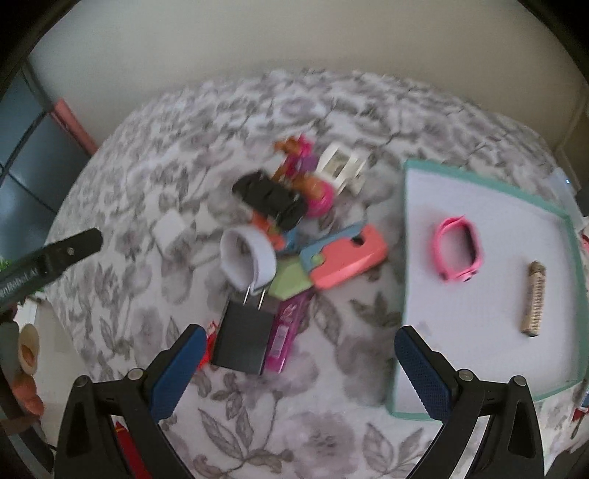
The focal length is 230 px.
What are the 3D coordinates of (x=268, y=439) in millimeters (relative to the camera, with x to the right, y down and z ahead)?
(-26, 153, 148)

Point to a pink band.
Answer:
(458, 254)

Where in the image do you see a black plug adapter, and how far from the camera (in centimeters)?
(243,341), 15.2 centimeters

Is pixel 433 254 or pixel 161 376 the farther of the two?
pixel 433 254

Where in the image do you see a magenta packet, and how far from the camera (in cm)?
[284, 332], 17.0 cm

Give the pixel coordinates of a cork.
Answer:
(534, 302)

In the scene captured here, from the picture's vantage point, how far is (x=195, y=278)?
218 millimetres

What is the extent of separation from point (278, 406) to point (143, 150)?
1.690 ft

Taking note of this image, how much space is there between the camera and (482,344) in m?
0.14

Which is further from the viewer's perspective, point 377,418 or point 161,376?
point 377,418

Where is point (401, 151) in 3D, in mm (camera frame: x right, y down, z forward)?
(128, -135, 239)

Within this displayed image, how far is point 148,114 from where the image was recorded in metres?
0.46

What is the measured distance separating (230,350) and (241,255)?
0.284 ft

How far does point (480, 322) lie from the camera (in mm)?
152

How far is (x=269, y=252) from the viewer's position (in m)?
0.17

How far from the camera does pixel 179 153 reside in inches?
12.20

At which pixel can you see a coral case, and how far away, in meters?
[350, 258], 0.178 meters

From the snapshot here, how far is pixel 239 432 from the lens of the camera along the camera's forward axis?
0.501 ft

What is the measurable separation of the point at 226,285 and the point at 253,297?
0.04m

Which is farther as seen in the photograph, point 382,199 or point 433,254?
point 382,199

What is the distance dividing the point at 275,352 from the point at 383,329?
3.50 inches

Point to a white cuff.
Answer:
(249,258)

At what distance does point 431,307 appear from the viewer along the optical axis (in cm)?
16.8
